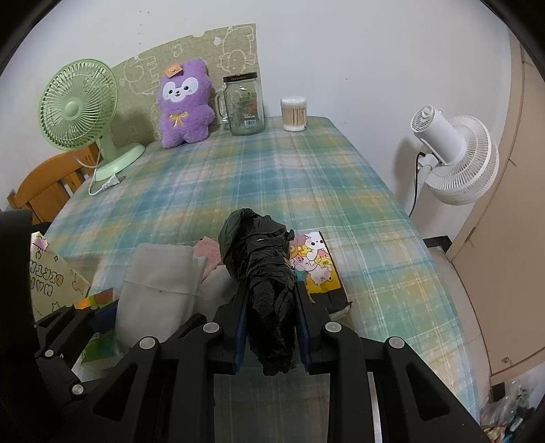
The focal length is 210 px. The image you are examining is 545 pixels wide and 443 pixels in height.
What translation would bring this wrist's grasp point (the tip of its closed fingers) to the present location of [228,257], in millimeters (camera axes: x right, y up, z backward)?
(-28, 22, -1)

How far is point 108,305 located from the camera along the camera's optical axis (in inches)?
4.81

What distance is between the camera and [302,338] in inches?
2.95

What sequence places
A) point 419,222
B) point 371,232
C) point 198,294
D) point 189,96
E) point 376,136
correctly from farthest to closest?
point 419,222 > point 376,136 > point 189,96 > point 371,232 > point 198,294

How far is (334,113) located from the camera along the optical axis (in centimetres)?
50.1

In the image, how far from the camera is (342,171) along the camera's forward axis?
0.294 m

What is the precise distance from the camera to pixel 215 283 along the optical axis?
157 millimetres

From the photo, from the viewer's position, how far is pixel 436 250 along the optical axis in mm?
1013

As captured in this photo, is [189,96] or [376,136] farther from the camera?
[376,136]

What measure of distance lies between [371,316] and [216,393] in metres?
0.135

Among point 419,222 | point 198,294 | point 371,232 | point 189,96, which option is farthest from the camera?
point 419,222

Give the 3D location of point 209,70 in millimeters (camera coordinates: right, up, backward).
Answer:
(-155, 418, -397)

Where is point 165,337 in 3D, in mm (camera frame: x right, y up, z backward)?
(-69, -67, -113)

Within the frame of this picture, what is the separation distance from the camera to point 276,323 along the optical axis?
3.52 inches

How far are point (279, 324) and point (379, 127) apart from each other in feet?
2.171

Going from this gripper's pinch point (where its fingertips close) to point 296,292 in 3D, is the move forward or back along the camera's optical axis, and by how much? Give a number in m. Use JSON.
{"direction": "back", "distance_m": 0.029}

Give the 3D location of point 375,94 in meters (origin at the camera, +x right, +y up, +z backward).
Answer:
(0.300, 0.403, -0.448)

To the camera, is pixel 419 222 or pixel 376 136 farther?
pixel 419 222

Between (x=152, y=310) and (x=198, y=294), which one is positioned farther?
(x=198, y=294)

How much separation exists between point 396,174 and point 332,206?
59.0cm

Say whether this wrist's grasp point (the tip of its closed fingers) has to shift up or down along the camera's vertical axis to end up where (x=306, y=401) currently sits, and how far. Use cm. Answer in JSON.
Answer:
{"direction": "down", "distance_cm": 7.9}

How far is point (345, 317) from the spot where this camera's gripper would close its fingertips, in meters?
0.069

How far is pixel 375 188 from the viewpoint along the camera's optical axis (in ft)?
0.859

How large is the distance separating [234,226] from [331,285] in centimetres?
8.2

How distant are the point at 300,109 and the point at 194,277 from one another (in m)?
0.405

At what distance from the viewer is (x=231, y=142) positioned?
406 millimetres

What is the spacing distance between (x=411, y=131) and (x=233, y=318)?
75.7 cm
